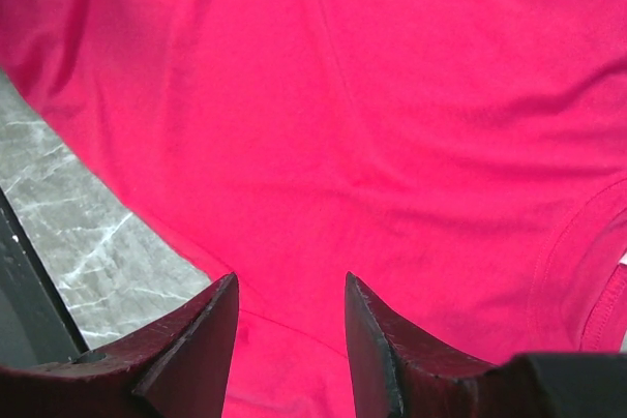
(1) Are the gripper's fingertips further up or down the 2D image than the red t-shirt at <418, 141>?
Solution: down
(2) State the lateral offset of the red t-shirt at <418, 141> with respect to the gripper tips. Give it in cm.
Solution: 8.9 cm right
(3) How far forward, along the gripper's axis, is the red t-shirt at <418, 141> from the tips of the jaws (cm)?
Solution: 16.6 cm
